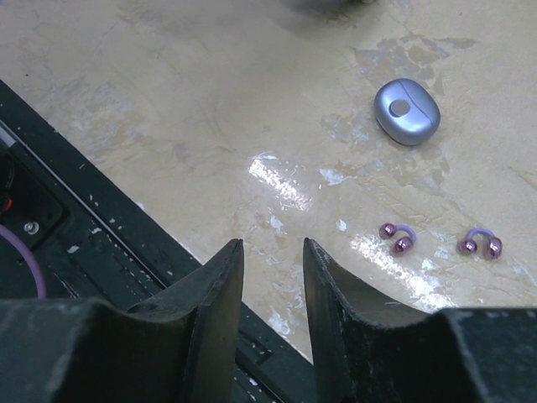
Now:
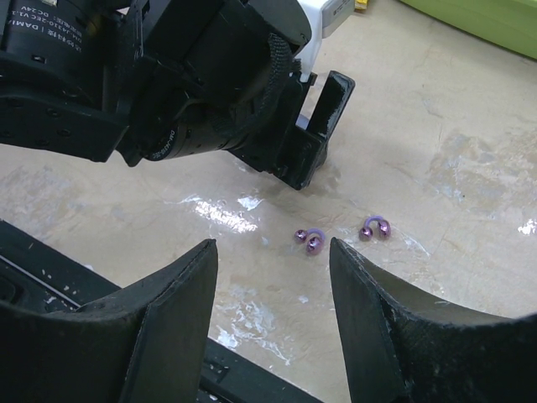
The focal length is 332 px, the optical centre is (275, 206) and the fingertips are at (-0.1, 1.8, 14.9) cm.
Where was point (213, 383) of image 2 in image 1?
[254, 364]
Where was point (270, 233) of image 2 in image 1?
[350, 218]
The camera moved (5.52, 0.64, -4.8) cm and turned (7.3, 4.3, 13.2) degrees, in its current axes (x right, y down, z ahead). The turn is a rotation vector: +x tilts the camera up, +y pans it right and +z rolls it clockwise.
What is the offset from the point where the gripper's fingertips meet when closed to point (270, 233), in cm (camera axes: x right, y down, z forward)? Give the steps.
Same point in image 1: (350, 218)
Lens distortion: small
Corrected for the turn = (350, 218) rotated by (-7.3, -4.3, -13.2) degrees = (331, 245)
Shift in x = 331 - 270 = 61 px
Pixels from centre = 331 - 275 = 56 px
Depth = (focal length * move right - pixels from centre * move ahead) / shift = (332 * 5.52 - 56 * (-4.8)) / 61 = (1832.64 - (-268.8)) / 61 = 2101.44 / 61 = 34.4 cm
Right of the camera = (x - centre x) * depth / focal length = (270 - 275) * 34.4 / 332 = -0.5 cm
Down from the camera = (y - centre y) * depth / focal length = (233 - 206) * 34.4 / 332 = 2.8 cm
Offset = (right, down, depth) - fingertips = (-0.5, 2.8, 34.4) - (-0.1, 1.8, 14.9) = (-0.4, 1.0, 19.5) cm
Would closing now pinch that exact spot? no
